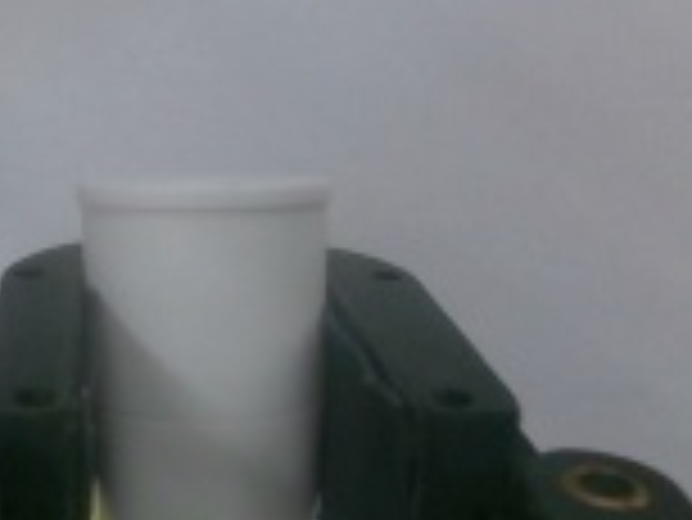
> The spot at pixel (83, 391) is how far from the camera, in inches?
~3 in.
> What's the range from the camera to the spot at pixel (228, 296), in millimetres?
~88 mm.
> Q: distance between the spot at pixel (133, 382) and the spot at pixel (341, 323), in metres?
~0.02 m.
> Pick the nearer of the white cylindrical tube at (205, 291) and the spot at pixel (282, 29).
The white cylindrical tube at (205, 291).
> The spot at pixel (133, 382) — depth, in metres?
~0.09 m.
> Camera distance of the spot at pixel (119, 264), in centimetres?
~9 cm.
